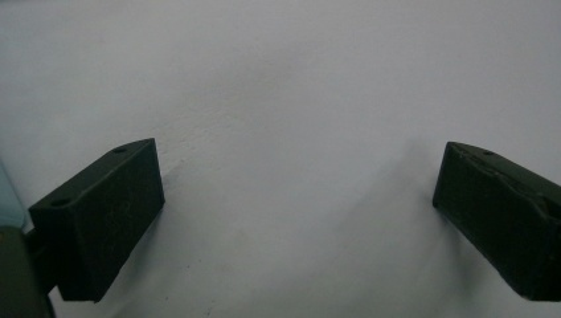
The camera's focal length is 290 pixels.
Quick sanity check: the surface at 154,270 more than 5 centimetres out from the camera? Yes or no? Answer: Yes.
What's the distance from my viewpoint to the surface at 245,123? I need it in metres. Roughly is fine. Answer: 0.11 metres.
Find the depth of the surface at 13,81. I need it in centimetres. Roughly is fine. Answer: 12 centimetres.
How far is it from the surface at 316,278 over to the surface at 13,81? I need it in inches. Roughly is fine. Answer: 6 inches.
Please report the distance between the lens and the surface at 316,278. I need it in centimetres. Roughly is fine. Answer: 9 centimetres.
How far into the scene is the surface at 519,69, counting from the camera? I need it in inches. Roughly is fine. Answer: 5 inches.
